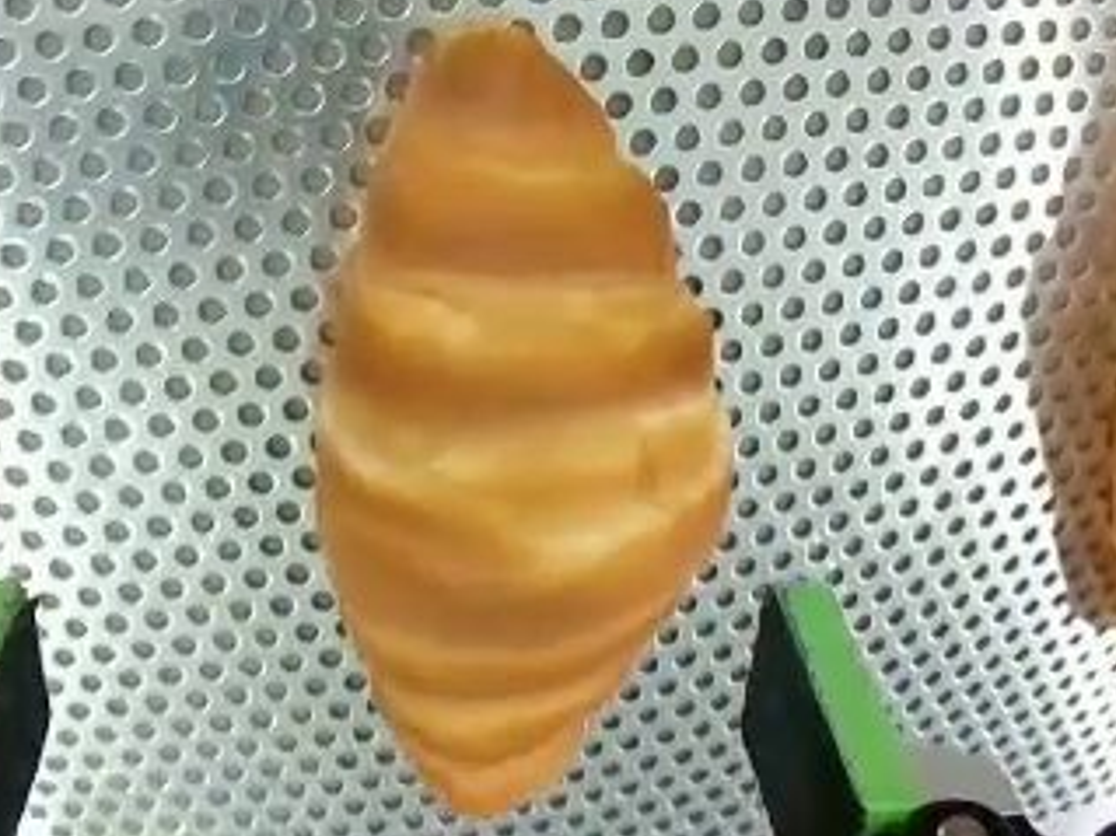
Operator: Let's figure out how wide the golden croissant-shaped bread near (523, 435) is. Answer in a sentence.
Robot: The width of the golden croissant-shaped bread near (523, 435) is 6 cm.
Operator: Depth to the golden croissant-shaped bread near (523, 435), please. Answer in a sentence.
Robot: Relative to the camera, the golden croissant-shaped bread near (523, 435) sits at a depth of 18 cm.
